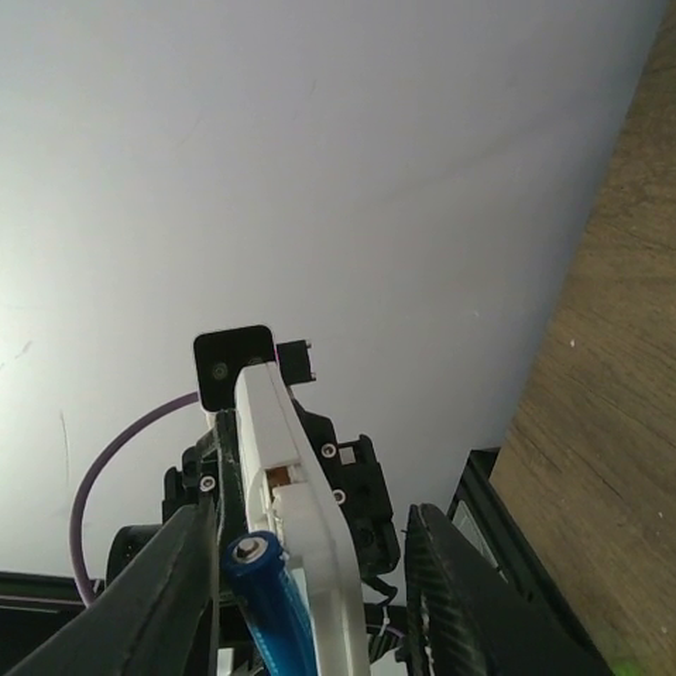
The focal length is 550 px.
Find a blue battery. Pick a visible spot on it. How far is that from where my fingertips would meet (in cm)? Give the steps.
Where the fingertips would meet: at (333, 536), depth ~ 9.5 cm
Blue battery: at (266, 590), depth ~ 9.1 cm
Ahead = object depth - fingertip depth = 9.1 - 9.5 = -0.4 cm
Right of the fingertips ~ -1.1 cm
Down from the fingertips ~ 0.7 cm
Distance = sqrt(ahead**2 + right**2 + down**2) = sqrt((-0.4)**2 + (-1.1)**2 + 0.7**2) = 1.4 cm
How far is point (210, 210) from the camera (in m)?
0.59
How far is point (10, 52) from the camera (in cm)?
51.9
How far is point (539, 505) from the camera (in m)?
0.56
